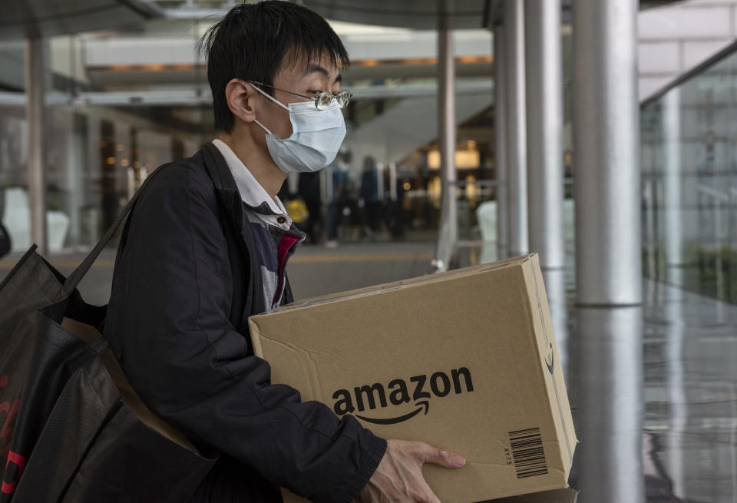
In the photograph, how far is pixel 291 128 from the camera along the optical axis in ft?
6.19

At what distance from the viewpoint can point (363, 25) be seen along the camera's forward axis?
18500mm

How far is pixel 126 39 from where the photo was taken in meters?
20.0

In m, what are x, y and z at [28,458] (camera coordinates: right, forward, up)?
(-0.58, 1.50, -0.35)

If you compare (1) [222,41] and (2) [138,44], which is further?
(2) [138,44]

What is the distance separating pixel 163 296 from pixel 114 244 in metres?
21.0

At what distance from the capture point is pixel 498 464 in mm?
1621

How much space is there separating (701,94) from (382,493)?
314 inches

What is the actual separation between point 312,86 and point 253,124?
0.49 ft

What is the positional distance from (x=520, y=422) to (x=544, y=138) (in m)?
9.87

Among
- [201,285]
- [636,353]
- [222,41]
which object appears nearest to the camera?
[201,285]

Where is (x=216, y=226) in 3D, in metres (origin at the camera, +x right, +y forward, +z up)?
(-0.27, 1.58, 0.04)

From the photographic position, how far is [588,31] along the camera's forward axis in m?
7.02

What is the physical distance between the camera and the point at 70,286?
156cm

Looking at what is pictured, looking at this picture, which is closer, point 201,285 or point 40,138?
point 201,285

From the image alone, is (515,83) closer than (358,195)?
Yes

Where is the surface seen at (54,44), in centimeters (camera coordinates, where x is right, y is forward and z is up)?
(-713, 2000, 471)

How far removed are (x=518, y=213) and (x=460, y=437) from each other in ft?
43.5

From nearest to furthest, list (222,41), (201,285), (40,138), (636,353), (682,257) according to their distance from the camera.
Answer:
(201,285) < (222,41) < (636,353) < (682,257) < (40,138)

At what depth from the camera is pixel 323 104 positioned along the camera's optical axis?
1896 millimetres

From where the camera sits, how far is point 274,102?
6.02ft

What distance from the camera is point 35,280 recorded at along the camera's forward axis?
1.61 metres

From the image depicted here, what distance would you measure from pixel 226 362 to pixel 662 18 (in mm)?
19538
